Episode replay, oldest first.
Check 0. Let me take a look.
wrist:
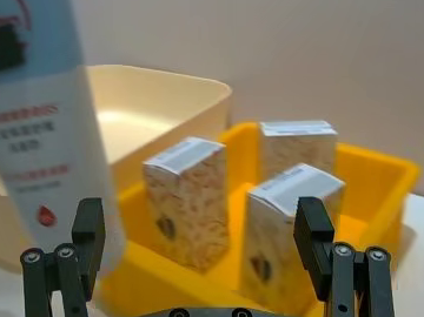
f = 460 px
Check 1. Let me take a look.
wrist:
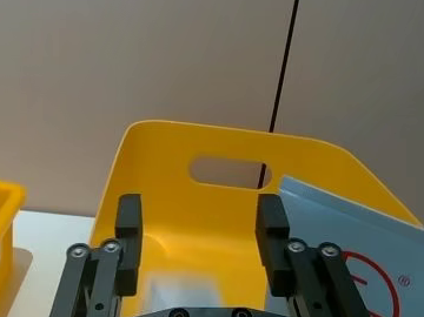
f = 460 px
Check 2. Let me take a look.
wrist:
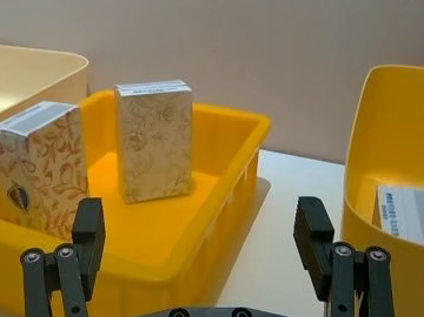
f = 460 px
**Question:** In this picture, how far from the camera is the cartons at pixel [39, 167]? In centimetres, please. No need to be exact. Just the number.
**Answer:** 30

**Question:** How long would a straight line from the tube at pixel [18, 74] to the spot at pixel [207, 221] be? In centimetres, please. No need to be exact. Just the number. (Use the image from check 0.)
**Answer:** 21

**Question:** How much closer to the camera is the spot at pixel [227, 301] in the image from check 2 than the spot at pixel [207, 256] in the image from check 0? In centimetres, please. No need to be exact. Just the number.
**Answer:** 5

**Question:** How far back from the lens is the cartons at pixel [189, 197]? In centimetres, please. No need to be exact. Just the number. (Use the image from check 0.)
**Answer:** 34

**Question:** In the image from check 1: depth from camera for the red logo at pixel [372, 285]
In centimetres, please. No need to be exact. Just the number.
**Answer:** 18

